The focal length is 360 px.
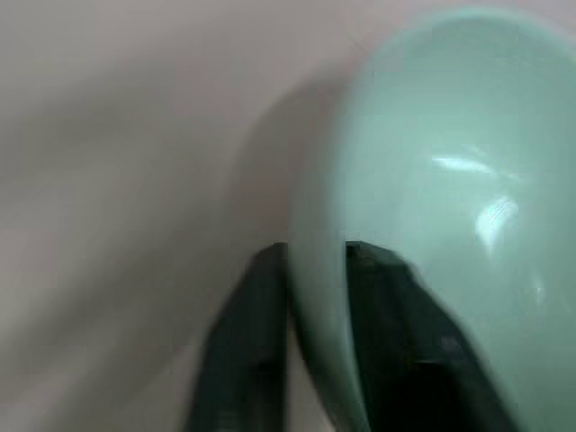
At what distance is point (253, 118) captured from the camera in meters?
0.123

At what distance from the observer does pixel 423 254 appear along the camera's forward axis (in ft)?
0.405

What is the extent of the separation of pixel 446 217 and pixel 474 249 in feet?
0.054

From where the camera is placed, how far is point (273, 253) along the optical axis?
7.4 cm

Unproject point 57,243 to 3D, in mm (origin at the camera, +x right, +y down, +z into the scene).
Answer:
(-59, 7, 91)

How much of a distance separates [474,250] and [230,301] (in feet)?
0.336

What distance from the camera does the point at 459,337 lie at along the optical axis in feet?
0.203

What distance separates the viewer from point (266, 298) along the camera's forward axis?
2.55 inches

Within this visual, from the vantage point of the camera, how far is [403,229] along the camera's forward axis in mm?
120

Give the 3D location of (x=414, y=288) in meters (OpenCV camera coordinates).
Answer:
(0.025, 0.014, 0.066)

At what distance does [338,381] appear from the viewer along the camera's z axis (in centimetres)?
6.6

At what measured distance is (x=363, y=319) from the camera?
0.218ft

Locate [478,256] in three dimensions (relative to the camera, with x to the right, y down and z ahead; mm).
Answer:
(72, 15, 130)

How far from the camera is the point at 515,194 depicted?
0.133 metres
